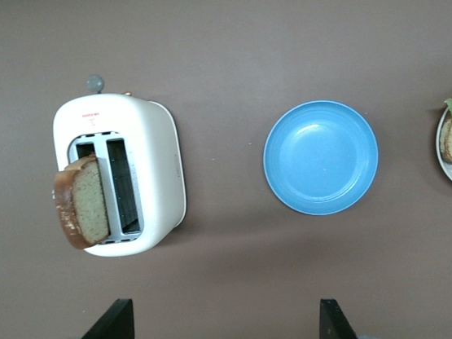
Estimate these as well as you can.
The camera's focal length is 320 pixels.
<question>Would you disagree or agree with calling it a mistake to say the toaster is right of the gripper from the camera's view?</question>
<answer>agree</answer>
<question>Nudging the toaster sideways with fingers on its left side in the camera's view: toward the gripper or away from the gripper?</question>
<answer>toward the gripper</answer>
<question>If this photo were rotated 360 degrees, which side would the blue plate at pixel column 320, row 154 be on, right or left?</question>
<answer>right</answer>
